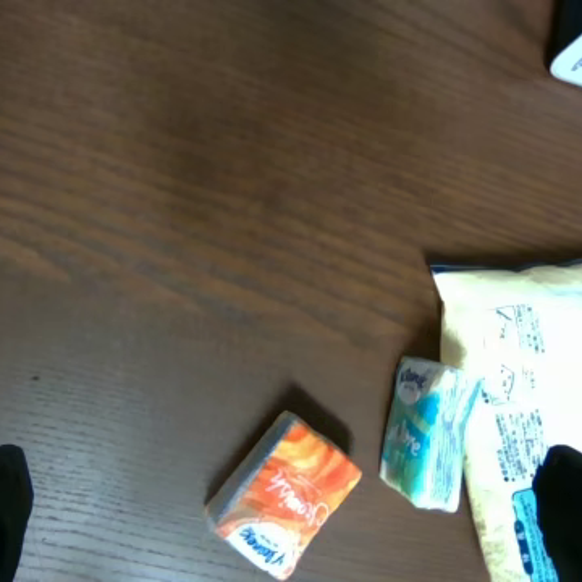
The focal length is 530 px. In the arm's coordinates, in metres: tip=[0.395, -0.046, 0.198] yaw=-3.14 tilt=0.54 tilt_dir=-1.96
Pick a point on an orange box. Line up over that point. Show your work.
Orange box: at (291, 484)
Spot straight below the gripper: (195, 365)
Gap right in the picture: about 0.049 m
Gap up in the picture: about -0.059 m
Picture right, in the arm's axes = (cos(yaw), sin(yaw)) = (cos(-3.14), sin(-3.14)) = (-1.000, -0.002)
Picture up, in the arm's axes = (-sin(yaw), cos(yaw)) = (0.002, -1.000)
Move = gap right * picture right + gap up * picture up = 0.049 * (-1.000, -0.002) + (-0.059) * (0.002, -1.000) = (-0.049, 0.059) m
Target = tip + move = (0.395, -0.046) + (-0.049, 0.059) = (0.346, 0.013) m
Length of the move = sqrt((-0.049)^2 + 0.059^2) = 0.077 m
Lined up before the move (within 0.02 m)? 0.077 >= 0.02, so no
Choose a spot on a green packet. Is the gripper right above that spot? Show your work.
Green packet: at (434, 388)
Spot straight below the gripper: (195, 365)
Gap right in the picture: about 0.119 m
Gap up in the picture: about -0.008 m
Picture right, in the arm's axes = (cos(yaw), sin(yaw)) = (cos(-3.14), sin(-3.14)) = (-1.000, -0.002)
Picture up, in the arm's axes = (-sin(yaw), cos(yaw)) = (0.002, -1.000)
Move = gap right * picture right + gap up * picture up = 0.119 * (-1.000, -0.002) + (-0.008) * (0.002, -1.000) = (-0.119, 0.008) m
Target = tip + move = (0.395, -0.046) + (-0.119, 0.008) = (0.276, -0.038) m
Length of the move = sqrt((-0.119)^2 + 0.008^2) = 0.119 m
Lined up (within 0.02 m)? 0.119 >= 0.02, so no
